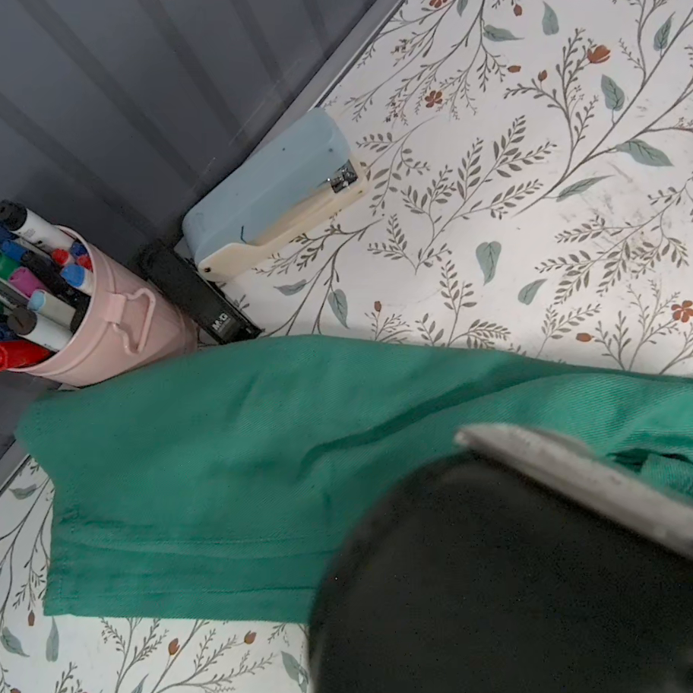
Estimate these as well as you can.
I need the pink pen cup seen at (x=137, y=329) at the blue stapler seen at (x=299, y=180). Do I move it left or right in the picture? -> right
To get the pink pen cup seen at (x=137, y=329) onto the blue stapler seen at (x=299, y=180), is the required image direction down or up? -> up
